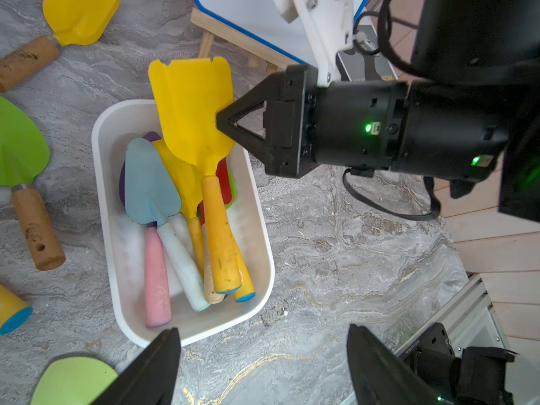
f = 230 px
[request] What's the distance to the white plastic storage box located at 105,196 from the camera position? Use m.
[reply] Estimated at 0.210m.
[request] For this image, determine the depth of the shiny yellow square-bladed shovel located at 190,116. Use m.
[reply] Roughly 0.194m from the viewpoint.
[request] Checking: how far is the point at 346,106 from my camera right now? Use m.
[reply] The depth is 0.148m.
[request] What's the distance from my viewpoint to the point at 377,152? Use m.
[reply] Maybe 0.144m.
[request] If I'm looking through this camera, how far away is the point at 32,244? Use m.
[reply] 0.203m or so.
